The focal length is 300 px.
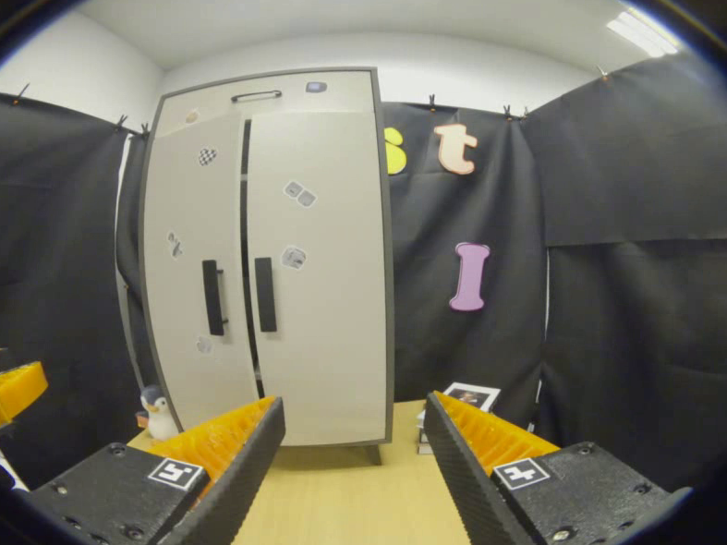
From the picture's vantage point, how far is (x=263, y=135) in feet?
1.621

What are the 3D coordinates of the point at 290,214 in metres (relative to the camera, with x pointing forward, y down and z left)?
(0.503, -0.117, 0.128)

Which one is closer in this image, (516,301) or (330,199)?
(330,199)

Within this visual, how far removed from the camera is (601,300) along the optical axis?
78.6 centimetres

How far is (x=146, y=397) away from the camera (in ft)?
1.869

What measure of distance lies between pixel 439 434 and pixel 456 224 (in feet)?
3.631

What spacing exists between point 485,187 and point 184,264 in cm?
112.8

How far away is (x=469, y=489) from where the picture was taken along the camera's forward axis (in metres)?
0.068

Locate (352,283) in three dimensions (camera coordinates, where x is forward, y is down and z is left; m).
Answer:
(0.538, 0.022, 0.020)

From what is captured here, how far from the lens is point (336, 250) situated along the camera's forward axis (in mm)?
527

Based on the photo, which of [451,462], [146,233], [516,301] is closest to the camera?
[451,462]

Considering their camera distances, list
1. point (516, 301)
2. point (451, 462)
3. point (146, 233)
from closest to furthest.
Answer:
point (451, 462)
point (146, 233)
point (516, 301)

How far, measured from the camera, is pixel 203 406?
0.493 m

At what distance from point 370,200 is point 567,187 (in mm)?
909

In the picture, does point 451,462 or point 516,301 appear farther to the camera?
point 516,301

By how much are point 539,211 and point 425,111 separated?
28.09 inches

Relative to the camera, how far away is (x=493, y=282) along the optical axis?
1.105m

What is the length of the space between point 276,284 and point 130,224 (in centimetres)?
101.9

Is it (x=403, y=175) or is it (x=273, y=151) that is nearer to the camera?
(x=273, y=151)

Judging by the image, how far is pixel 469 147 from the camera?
44.49 inches

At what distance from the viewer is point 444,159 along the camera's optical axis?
1.128 m

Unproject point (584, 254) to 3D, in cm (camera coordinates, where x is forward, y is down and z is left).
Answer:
(86.4, -8.6, -82.0)

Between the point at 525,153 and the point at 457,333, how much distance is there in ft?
3.126
